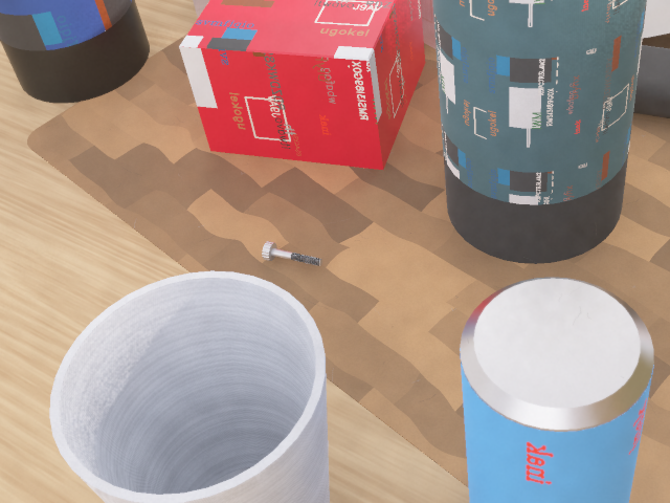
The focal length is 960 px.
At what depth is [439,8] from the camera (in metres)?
0.393

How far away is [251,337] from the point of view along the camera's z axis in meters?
0.349

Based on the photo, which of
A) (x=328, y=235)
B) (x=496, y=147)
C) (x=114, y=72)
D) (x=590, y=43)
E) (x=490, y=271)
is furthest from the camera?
(x=114, y=72)

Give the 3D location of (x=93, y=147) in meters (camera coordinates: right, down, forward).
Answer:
(-0.144, -0.062, 0.568)

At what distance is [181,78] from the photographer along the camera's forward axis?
604 mm

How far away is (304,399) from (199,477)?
72mm

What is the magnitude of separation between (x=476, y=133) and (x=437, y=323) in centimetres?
9.0

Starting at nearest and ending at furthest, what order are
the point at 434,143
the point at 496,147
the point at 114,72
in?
1. the point at 496,147
2. the point at 434,143
3. the point at 114,72

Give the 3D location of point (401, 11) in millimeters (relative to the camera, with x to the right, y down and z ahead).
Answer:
(36, -129, 512)

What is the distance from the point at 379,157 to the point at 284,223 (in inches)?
2.48

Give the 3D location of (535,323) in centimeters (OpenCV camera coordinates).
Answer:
(5.7, 2.0, 27.0)

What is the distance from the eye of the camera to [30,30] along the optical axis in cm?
56.3

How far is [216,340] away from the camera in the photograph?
0.353 metres

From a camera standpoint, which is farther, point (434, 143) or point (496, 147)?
point (434, 143)

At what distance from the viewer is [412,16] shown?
1.759 ft

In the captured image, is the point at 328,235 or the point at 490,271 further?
the point at 328,235

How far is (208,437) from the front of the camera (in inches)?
15.12

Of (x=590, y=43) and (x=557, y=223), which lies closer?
(x=590, y=43)

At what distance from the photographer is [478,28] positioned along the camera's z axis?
37.5 cm

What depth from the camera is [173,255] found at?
49.8 centimetres

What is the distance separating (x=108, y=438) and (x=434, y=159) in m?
0.256

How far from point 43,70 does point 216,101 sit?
135 millimetres

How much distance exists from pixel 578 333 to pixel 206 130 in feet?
1.049
